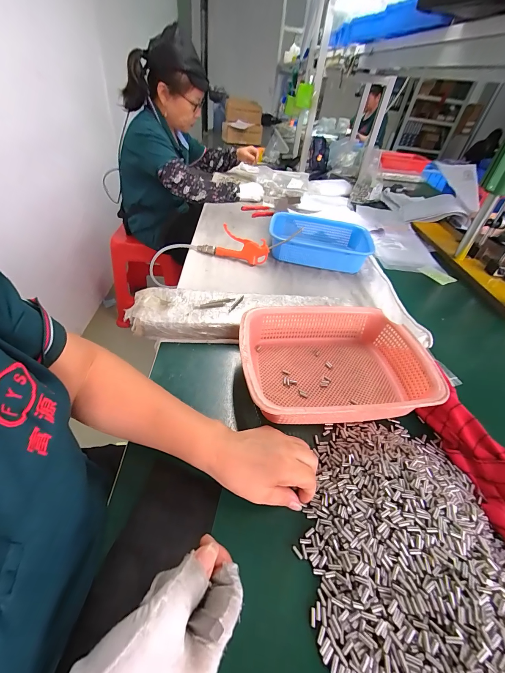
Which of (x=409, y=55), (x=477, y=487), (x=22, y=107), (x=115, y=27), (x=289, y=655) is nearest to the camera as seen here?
(x=289, y=655)

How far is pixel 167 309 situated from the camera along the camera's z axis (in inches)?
20.48

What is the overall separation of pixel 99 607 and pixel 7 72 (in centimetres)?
156.0

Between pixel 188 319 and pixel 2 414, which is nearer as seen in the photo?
pixel 2 414

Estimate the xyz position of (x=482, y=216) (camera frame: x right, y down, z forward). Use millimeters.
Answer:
(644, -336, 786)

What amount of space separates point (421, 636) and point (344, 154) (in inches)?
69.67

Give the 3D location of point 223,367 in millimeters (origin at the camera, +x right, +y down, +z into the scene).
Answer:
(-50, 54, 485)

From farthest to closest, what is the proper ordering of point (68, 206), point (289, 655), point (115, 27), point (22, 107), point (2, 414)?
point (68, 206)
point (22, 107)
point (115, 27)
point (289, 655)
point (2, 414)

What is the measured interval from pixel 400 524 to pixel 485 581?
0.278ft

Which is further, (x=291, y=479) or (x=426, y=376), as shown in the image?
(x=426, y=376)

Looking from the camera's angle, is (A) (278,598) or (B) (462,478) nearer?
(A) (278,598)

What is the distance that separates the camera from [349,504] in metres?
0.331

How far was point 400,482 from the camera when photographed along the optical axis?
346 mm

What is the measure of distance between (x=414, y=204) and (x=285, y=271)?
0.842 meters

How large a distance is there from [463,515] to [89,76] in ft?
4.980

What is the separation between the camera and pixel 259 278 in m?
0.701

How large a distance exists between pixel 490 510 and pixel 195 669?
37.1 centimetres

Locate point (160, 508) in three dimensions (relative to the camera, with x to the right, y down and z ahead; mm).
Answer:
(-104, 196, 320)

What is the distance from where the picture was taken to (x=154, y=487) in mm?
331

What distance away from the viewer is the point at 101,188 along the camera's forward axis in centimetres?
123.5

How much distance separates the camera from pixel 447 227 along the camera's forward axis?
3.454 ft

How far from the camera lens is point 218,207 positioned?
1028 millimetres

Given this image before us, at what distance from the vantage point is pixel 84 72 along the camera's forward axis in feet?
3.184
